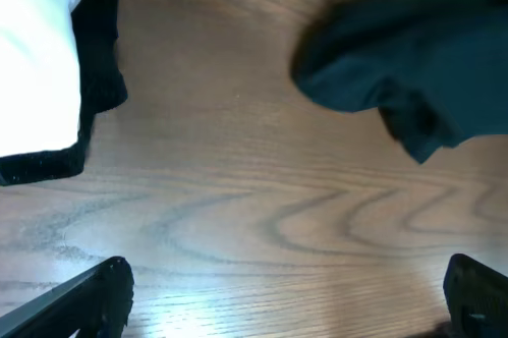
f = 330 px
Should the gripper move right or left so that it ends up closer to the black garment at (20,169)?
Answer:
Left.
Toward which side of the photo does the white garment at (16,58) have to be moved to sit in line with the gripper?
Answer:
Right.
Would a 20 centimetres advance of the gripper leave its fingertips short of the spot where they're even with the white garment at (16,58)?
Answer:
No.
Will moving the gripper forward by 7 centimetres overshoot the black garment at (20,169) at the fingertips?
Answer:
No.
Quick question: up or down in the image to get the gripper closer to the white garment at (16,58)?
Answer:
Up.
